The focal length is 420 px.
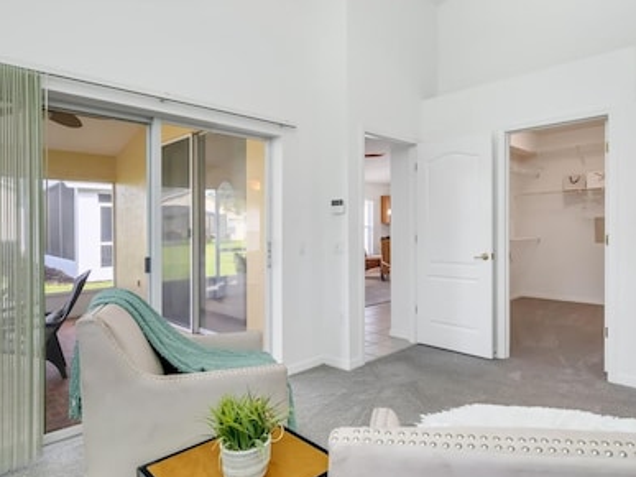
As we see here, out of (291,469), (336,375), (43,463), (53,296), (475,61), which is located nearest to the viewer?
(291,469)

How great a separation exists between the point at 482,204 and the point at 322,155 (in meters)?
1.54

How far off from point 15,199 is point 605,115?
13.1 feet

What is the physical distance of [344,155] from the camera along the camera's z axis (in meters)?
3.69

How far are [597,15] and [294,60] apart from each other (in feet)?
8.84

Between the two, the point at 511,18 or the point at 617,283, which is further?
the point at 511,18

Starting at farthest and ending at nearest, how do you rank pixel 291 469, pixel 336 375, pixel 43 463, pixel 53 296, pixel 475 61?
pixel 475 61, pixel 336 375, pixel 53 296, pixel 43 463, pixel 291 469

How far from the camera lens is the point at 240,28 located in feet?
10.6

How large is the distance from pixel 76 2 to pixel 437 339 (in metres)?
3.87

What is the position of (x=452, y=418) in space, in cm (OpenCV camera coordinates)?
(89, 116, 264)

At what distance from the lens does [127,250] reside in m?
3.08

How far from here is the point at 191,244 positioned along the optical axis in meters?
3.50

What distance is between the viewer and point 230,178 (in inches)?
147

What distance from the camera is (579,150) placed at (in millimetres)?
6144

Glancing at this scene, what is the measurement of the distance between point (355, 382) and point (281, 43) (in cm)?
282

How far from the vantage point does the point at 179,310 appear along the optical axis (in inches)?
140

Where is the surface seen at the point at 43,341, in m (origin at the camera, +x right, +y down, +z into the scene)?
(-1.43, 0.54, 2.42)

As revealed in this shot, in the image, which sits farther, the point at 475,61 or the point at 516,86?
the point at 475,61

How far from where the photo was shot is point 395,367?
12.0 ft

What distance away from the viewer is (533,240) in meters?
6.80

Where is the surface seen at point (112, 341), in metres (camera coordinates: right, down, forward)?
(-0.75, 0.38, 1.68)

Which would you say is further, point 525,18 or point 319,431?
point 525,18

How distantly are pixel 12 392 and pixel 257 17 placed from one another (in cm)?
291
